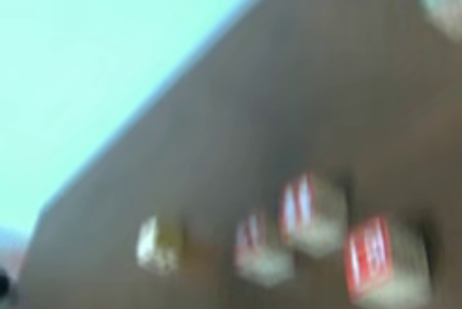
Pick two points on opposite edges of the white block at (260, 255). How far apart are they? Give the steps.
Real size: about 4.9 cm
Edges: (239, 225), (279, 283)
Size in pixels = sqrt((279 - 239)^2 + (283 - 225)^2) = 70 px
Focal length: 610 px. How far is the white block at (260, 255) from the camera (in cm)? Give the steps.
Depth = focal length * real size / size in pixels = 610 * 4.9 / 70 = 42.7 cm
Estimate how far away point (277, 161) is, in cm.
49.1
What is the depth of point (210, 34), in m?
0.776
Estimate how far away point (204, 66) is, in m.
0.740
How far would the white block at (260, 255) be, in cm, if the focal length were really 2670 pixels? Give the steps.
Depth = focal length * real size / size in pixels = 2670 * 4.9 / 70 = 186.9 cm
